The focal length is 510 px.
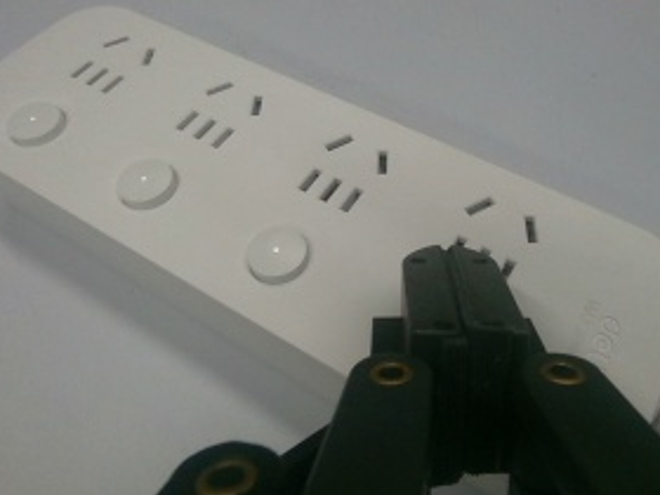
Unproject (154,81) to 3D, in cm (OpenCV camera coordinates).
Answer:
(-5.1, -4.9, 15.8)

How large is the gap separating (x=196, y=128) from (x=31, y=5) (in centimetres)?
15.2

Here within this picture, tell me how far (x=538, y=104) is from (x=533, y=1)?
0.063 m

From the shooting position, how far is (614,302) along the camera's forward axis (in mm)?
105

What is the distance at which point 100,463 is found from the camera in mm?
133

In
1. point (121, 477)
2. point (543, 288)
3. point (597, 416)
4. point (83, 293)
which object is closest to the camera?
point (597, 416)

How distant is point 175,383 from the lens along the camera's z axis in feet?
0.466

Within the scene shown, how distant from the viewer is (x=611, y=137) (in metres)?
0.170

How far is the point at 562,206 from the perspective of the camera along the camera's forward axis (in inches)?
4.72

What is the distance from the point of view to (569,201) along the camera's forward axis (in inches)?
4.75

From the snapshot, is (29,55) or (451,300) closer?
(451,300)

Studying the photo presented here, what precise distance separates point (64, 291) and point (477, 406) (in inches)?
5.24

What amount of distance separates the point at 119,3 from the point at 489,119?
170 mm

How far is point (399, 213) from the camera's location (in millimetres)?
124

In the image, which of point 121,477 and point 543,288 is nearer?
point 543,288

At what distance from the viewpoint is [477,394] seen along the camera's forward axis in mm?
73

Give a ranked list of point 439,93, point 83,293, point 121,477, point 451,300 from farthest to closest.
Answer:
point 439,93, point 83,293, point 121,477, point 451,300

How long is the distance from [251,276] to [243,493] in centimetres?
6.8

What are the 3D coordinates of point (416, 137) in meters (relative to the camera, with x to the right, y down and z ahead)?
(0.023, -0.029, 0.136)

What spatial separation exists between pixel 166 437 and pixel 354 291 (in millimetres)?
64

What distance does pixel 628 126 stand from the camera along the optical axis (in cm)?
17.3

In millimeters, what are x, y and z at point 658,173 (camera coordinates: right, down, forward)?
(111, -25, 161)

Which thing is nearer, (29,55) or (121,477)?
(121,477)
